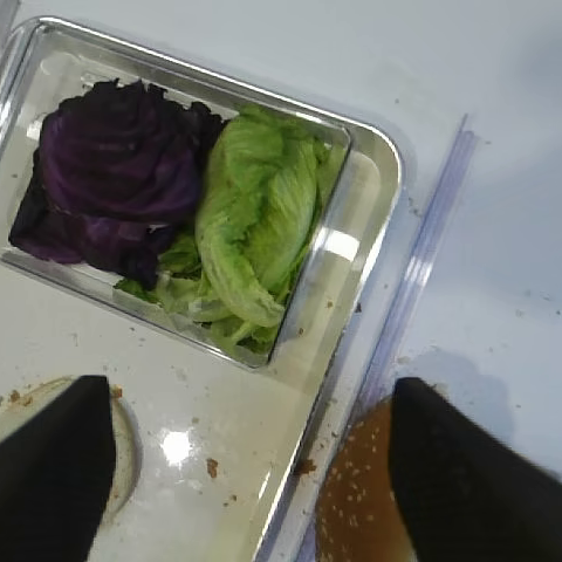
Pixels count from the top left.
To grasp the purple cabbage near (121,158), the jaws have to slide left.
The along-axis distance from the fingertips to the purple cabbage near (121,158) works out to 20.3cm.
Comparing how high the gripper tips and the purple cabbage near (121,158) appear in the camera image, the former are lower.
